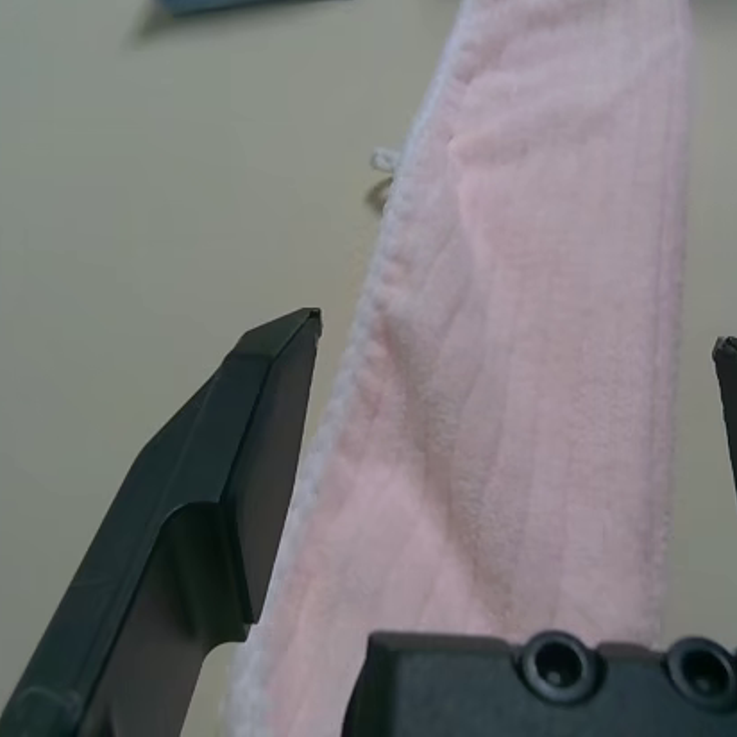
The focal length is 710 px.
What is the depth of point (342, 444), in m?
0.23
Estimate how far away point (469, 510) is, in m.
0.21
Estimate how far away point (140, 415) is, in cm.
26.4
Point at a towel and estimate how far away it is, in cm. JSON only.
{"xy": [482, 491], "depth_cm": 21.0}
